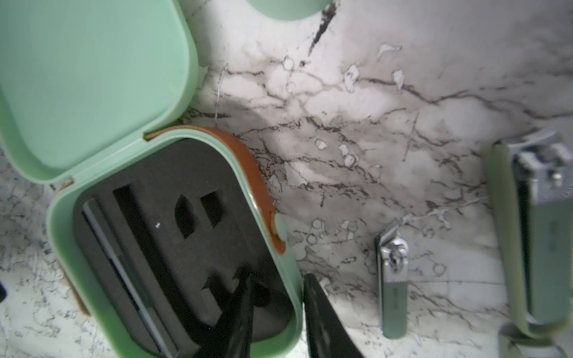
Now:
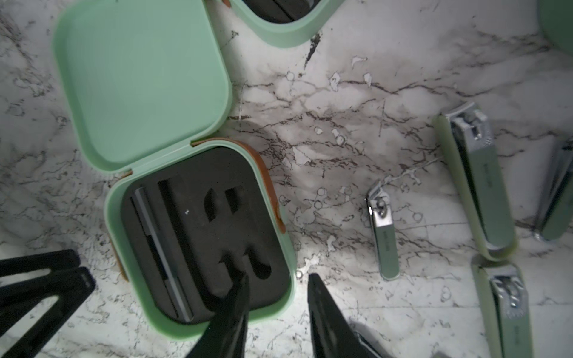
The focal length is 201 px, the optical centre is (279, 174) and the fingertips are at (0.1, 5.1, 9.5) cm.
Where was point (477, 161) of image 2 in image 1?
[543, 216]
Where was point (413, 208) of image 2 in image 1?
[435, 258]
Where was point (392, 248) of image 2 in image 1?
[402, 308]
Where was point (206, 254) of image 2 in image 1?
[188, 276]
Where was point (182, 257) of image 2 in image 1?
[156, 283]
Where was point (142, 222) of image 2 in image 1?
[101, 242]
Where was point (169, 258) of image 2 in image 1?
[139, 285]
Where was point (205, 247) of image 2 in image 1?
[186, 268]
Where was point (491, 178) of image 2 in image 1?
[556, 241]
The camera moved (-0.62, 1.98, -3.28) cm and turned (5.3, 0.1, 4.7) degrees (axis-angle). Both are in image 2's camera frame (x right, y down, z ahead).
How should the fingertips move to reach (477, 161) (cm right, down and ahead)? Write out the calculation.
Match in image 1: (543, 216)
Lens distortion: small
With the camera's turn undone = (543, 216) rotated by (-5.3, -0.1, -4.7) degrees = (550, 213)
Disparity in x = 550 - 477 = 73 px
Pixels from centre = 550 - 279 = 271 px
Depth = (focal length × move right - pixels from centre × move ahead) / disparity = (201 × (-0.62) - 271 × (-3.28)) / 73 = (-124.62 - (-888.88)) / 73 = 764.26 / 73 = 10.5 cm
Right of the camera = (x - centre x) × depth / focal length = (477 - 279) × 10.5 / 201 = 10.3 cm
Down from the camera = (y - centre y) × depth / focal length = (161 - 174) × 10.5 / 201 = -0.7 cm
Offset = (right, down, depth) - fingertips = (10.3, -0.7, 10.5) - (0.1, 5.1, 9.5) = (10.2, -5.8, 1.0) cm
Between the fingers? no
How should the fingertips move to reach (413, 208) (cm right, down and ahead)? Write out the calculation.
Match in image 1: (435, 258)
Lens distortion: small
With the camera's turn undone = (435, 258) rotated by (-5.3, -0.1, -4.7) degrees = (448, 267)
Disparity in y = 267 - 208 = 59 px
Pixels from centre = 267 - 174 = 93 px
Depth = (focal length × move down - pixels from centre × move ahead) / disparity = (201 × 1.98 - 93 × (-3.28)) / 59 = (397.98 - (-305.04)) / 59 = 703.02 / 59 = 11.9 cm
Right of the camera = (x - centre x) × depth / focal length = (413 - 279) × 11.9 / 201 = 7.9 cm
Down from the camera = (y - centre y) × depth / focal length = (208 - 174) × 11.9 / 201 = 2.0 cm
Offset = (right, down, depth) - fingertips = (7.9, 2.0, 11.9) - (0.1, 5.1, 9.5) = (7.8, -3.1, 2.4) cm
Between the fingers? no
